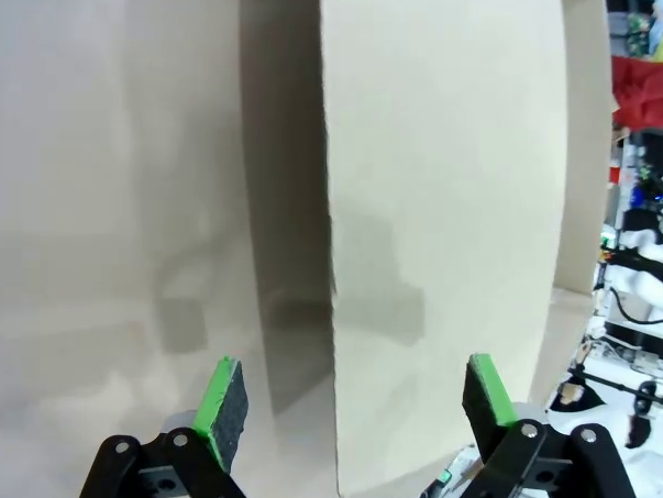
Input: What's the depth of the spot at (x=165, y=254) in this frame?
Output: Maybe 15.0 cm.
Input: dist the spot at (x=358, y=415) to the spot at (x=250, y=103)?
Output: Best guess: 14.2 cm.
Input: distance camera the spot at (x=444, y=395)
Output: About 17.8 cm.
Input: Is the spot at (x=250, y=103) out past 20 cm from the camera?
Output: nope
